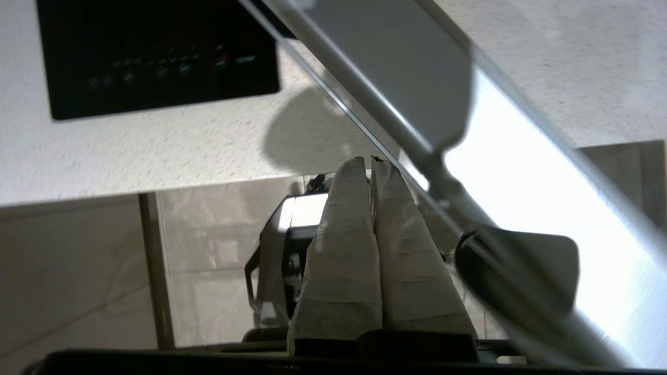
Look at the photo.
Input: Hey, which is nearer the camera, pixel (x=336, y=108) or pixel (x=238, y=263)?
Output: Pixel (x=336, y=108)
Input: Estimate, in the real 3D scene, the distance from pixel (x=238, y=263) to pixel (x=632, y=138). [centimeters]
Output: 120.9 cm
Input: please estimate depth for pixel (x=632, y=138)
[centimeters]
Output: 32.3 cm
